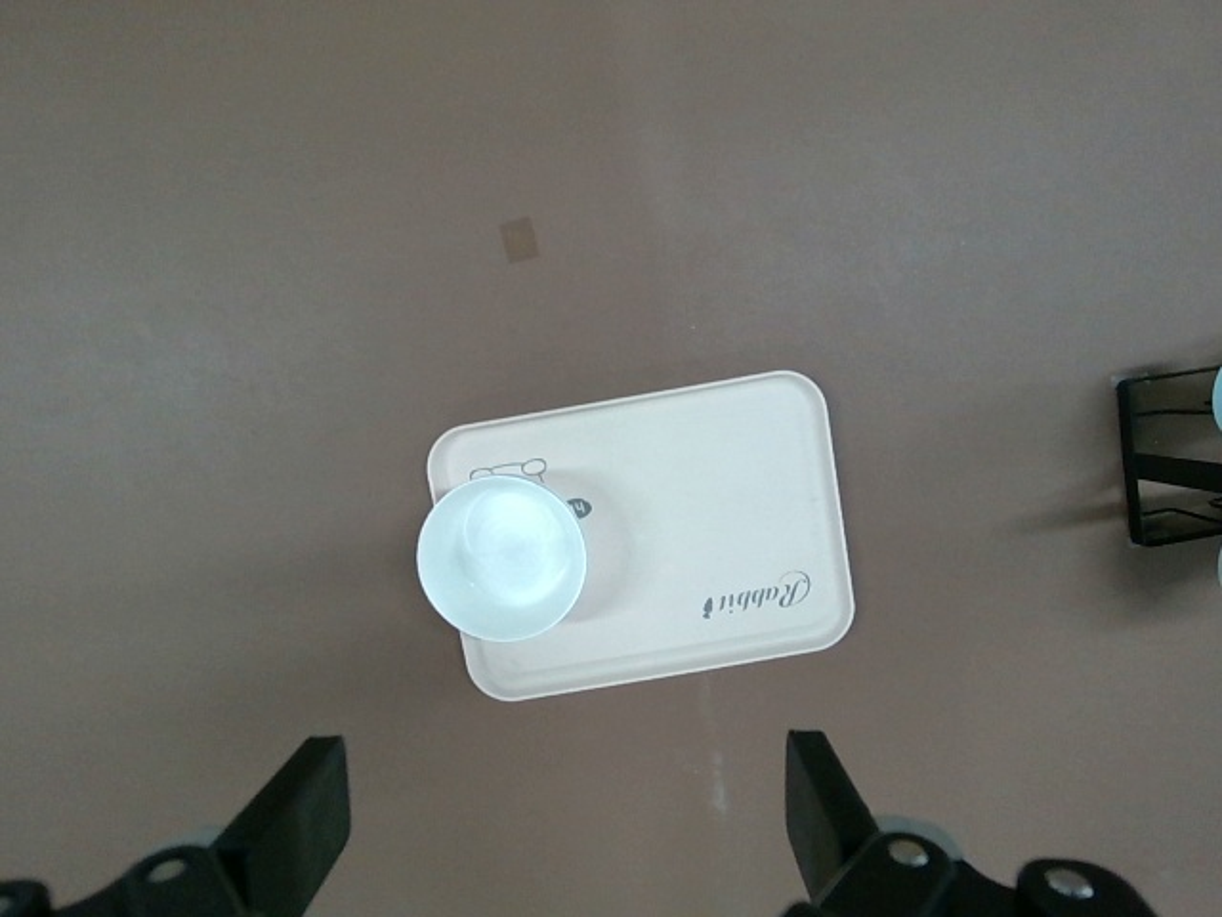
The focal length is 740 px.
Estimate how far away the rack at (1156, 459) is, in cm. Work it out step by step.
Real span ≈ 13.1 cm
Opposite edges: (1167, 372), (1180, 544)
Span in the image = √((1180 - 1167)² + (544 - 372)²) = 172 px
Distance = focal length · real span / span in the image = 740 · 13.1 / 172 = 56.4 cm
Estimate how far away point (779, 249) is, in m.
0.550
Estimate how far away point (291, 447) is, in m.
0.569
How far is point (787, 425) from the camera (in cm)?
56.4
